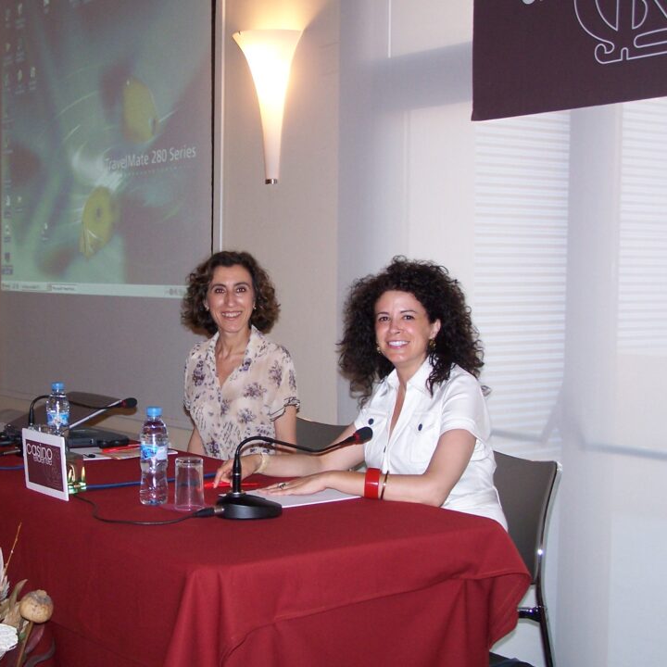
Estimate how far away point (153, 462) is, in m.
2.740
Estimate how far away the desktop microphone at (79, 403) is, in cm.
349.3
